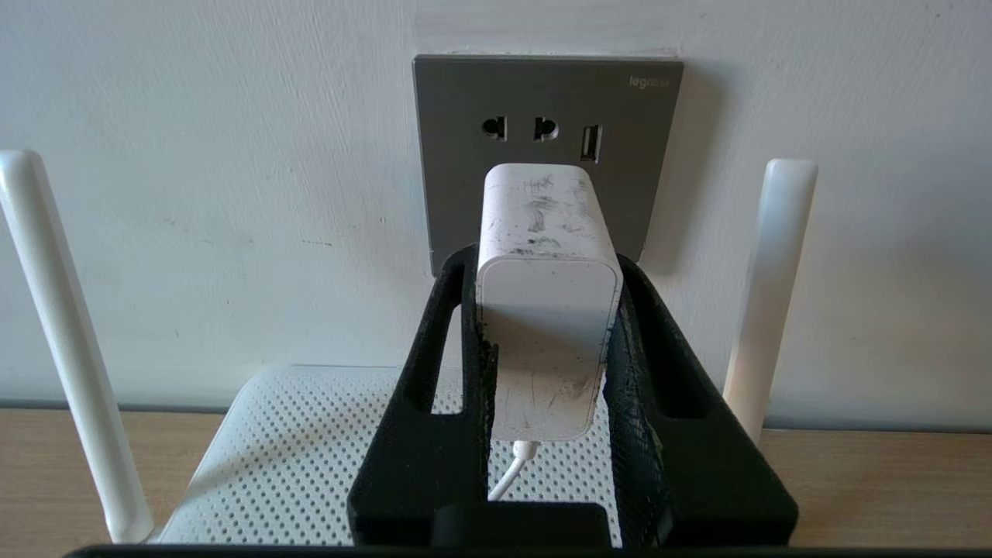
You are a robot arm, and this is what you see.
> If a printer prints this photo starting from its top edge, which of the wall socket at (465, 186) or the adapter at (542, 309) gets printed first?
the wall socket
> As the camera sees it, on which side, right or left, is the router at (309, 442) free to be touched without a sideways swipe also catching the adapter at (542, 309)?
left
> Relative to the adapter at (542, 309), does the router at (309, 442) belong to the background or the foreground of the shot?
the background
> Pushing the router at (309, 442) from its right side in the image, would it travel toward the edge or the middle of the photo?
the edge
